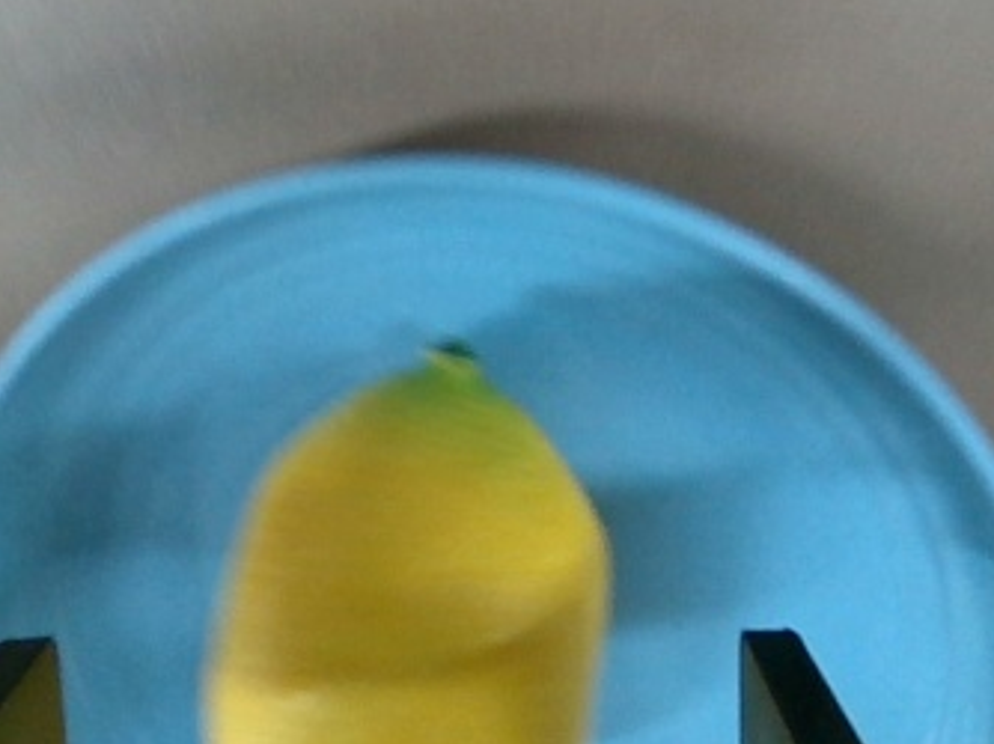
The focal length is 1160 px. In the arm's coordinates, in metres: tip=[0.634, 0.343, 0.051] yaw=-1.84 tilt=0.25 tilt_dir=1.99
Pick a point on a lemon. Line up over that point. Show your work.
Lemon: pixel (418, 596)
Spot straight below the gripper: (411, 634)
Gap right in the image ≈ 0.000 m
Gap up in the image ≈ 0.004 m
Image right, in the arm's axes = (cos(yaw), sin(yaw)) = (cos(-1.84), sin(-1.84)) = (-0.266, -0.964)
Image up, in the arm's axes = (-sin(yaw), cos(yaw)) = (0.964, -0.266)
Move = gap right × image right + gap up × image up = 0.000 × (-0.266, -0.964) + 0.004 × (0.964, -0.266) = (0.004, -0.001) m
Goal = tip + move = (0.634, 0.343) + (0.004, -0.001) = (0.638, 0.342) m
Distance to move = √(0.004² + (-0.001)²) = 0.004 m
Lined up already (within 0.02 m)? 0.004 < 0.02, so yes
